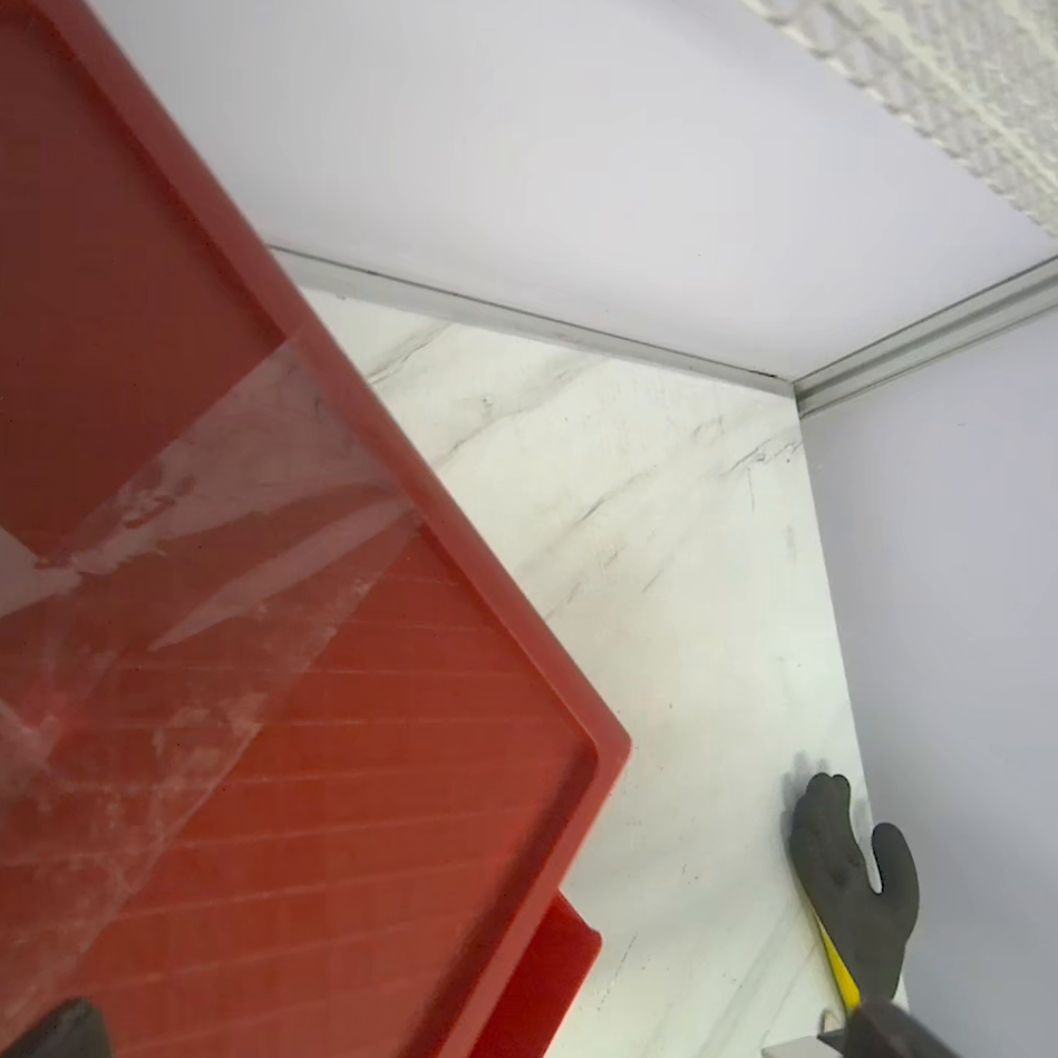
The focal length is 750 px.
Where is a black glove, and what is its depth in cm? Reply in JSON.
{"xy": [864, 919], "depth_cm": 61.5}
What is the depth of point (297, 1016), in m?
0.138
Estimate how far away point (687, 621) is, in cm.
57.9
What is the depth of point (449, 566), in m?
0.175
